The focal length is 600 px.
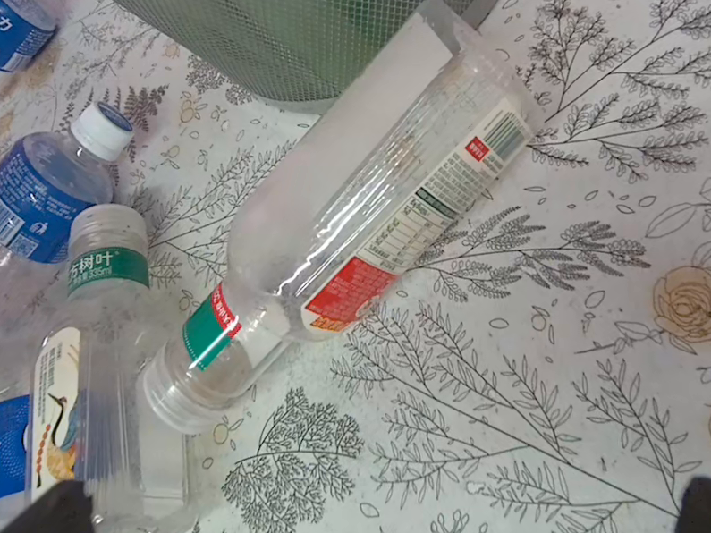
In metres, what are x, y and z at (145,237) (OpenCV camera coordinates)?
(-0.121, -0.019, 0.358)

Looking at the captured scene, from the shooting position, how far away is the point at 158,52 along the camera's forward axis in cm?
42.2

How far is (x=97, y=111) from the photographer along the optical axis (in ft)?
1.177

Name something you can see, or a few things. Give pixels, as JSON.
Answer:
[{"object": "long clear bottle", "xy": [372, 200]}]

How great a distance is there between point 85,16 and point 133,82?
11.1 centimetres

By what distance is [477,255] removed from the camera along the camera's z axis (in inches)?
10.46

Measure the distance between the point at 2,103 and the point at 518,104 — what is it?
18.53 inches

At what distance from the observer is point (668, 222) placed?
228 mm

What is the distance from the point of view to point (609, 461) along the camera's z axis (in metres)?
0.223

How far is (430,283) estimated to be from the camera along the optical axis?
0.274 metres

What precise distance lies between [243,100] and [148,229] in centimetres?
9.5

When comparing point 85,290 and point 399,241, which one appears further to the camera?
point 85,290

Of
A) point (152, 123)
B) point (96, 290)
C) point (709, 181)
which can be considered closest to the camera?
point (709, 181)

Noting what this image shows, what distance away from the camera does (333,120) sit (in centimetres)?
24.4

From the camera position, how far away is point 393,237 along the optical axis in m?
0.238

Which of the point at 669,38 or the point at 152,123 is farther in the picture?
the point at 152,123

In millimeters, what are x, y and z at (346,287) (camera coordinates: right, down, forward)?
(-3, 6, 245)

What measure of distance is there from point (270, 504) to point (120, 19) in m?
0.358
